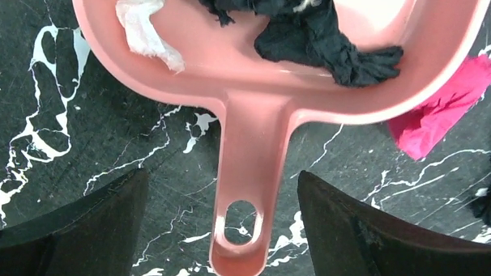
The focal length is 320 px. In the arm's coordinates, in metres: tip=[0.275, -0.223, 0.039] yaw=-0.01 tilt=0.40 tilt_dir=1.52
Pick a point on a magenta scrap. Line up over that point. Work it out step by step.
Magenta scrap: pixel (442, 109)
Going straight down, the gripper lands at: (221, 178)
Gap right in the picture ~ 0.092 m
Gap up in the picture ~ 0.037 m
Picture right, in the arm's axes = (cos(yaw), sin(yaw)) = (cos(-0.01), sin(-0.01)) = (1.000, -0.010)
Picture up, in the arm's axes = (-sin(yaw), cos(yaw)) = (0.010, 1.000)
Move = gap right * picture right + gap up * picture up = 0.092 * (1.000, -0.010) + 0.037 * (0.010, 1.000) = (0.092, 0.036) m
Target = tip + move = (0.275, -0.223) + (0.092, 0.036) = (0.367, -0.187) m
Distance to move = sqrt(0.092**2 + 0.036**2) = 0.099 m
Already lined up (within 0.02 m)? 0.099 >= 0.02, so no
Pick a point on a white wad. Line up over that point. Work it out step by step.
White wad: pixel (138, 0)
Going straight down, the gripper lands at: (221, 178)
Gap right in the picture ~ -0.031 m
Gap up in the picture ~ 0.077 m
Picture right, in the arm's axes = (cos(yaw), sin(yaw)) = (cos(-0.01), sin(-0.01)) = (1.000, -0.010)
Picture up, in the arm's axes = (-sin(yaw), cos(yaw)) = (0.010, 1.000)
Move = gap right * picture right + gap up * picture up = -0.031 * (1.000, -0.010) + 0.077 * (0.010, 1.000) = (-0.030, 0.077) m
Target = tip + move = (0.275, -0.223) + (-0.030, 0.077) = (0.245, -0.146) m
Distance to move = sqrt((-0.030)**2 + 0.077**2) = 0.083 m
Already lined up (within 0.02 m)? 0.083 >= 0.02, so no
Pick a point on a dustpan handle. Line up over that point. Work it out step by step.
Dustpan handle: pixel (248, 186)
Going straight down, the gripper lands at: (221, 178)
Gap right in the picture ~ 0.011 m
Gap up in the picture ~ 0.005 m (measured in the arm's xy plane; from this camera angle, the point appears below the landing spot)
Picture right, in the arm's axes = (cos(yaw), sin(yaw)) = (cos(-0.01), sin(-0.01)) = (1.000, -0.010)
Picture up, in the arm's axes = (-sin(yaw), cos(yaw)) = (0.010, 1.000)
Move = gap right * picture right + gap up * picture up = 0.011 * (1.000, -0.010) + 0.005 * (0.010, 1.000) = (0.011, 0.005) m
Target = tip + move = (0.275, -0.223) + (0.011, 0.005) = (0.286, -0.218) m
Distance to move = sqrt(0.011**2 + 0.005**2) = 0.012 m
Already lined up (within 0.02 m)? 0.012 < 0.02, so yes
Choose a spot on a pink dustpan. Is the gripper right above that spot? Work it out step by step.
Pink dustpan: pixel (296, 89)
Going straight down, the gripper lands at: (221, 178)
Gap right in the picture ~ 0.032 m
Gap up in the picture ~ 0.043 m
Picture right, in the arm's axes = (cos(yaw), sin(yaw)) = (cos(-0.01), sin(-0.01)) = (1.000, -0.010)
Picture up, in the arm's axes = (-sin(yaw), cos(yaw)) = (0.010, 1.000)
Move = gap right * picture right + gap up * picture up = 0.032 * (1.000, -0.010) + 0.043 * (0.010, 1.000) = (0.032, 0.043) m
Target = tip + move = (0.275, -0.223) + (0.032, 0.043) = (0.307, -0.180) m
Distance to move = sqrt(0.032**2 + 0.043**2) = 0.054 m
Lined up (within 0.02 m)? 0.054 >= 0.02, so no
